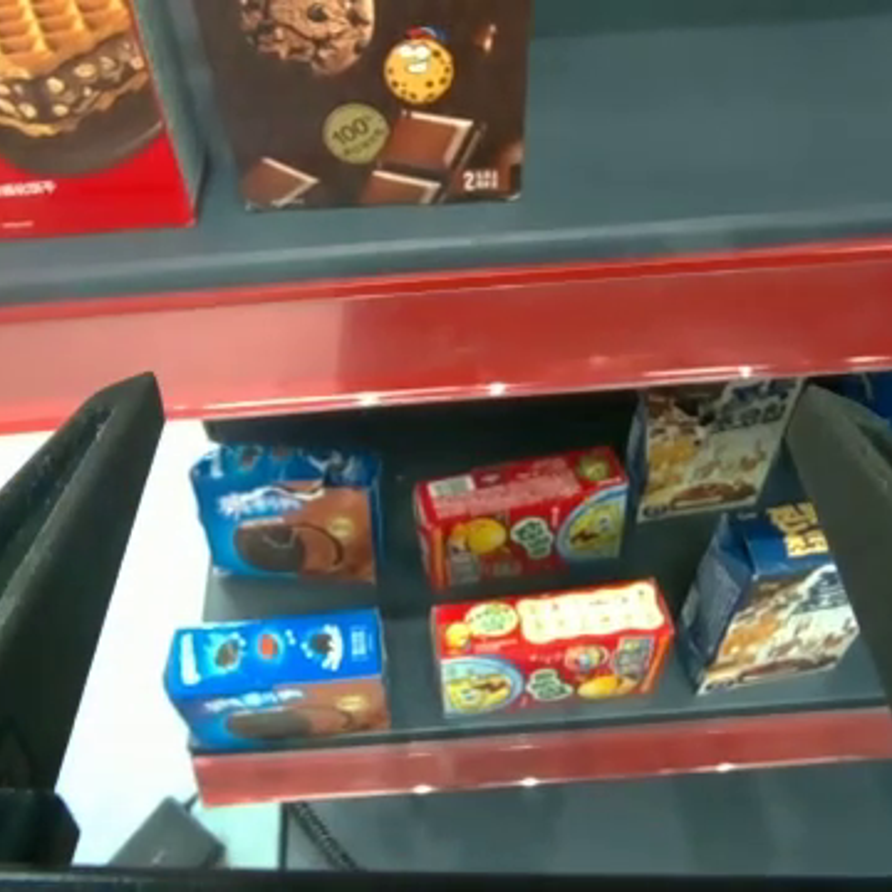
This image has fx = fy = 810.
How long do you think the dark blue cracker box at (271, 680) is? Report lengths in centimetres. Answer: Roughly 12.5 centimetres at its longest.
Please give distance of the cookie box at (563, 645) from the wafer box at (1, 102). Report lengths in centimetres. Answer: approx 39.4 centimetres
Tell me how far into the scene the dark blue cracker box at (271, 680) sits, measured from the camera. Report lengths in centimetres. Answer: About 47.2 centimetres.
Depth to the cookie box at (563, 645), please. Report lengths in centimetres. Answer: That's 48.4 centimetres.
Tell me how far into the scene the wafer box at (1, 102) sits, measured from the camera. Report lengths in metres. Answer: 0.218 metres, roughly.
